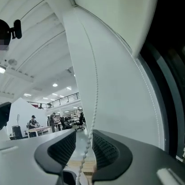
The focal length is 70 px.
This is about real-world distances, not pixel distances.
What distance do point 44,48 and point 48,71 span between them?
711mm

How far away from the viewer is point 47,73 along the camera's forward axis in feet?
5.578

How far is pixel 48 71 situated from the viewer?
169.6cm

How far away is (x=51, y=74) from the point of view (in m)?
1.692

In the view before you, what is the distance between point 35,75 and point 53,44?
1.284 metres

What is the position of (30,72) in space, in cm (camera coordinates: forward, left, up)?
(151.9, 182.4, 65.3)

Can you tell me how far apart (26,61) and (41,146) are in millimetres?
2108

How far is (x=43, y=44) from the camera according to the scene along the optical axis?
3.417 feet

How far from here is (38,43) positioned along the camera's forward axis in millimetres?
963

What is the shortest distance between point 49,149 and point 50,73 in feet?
6.889

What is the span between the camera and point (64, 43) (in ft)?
4.046

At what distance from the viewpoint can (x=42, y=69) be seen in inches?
65.01

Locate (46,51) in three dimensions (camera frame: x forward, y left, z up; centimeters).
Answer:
(123.0, 101.4, 96.5)

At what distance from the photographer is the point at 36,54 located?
3.785 ft
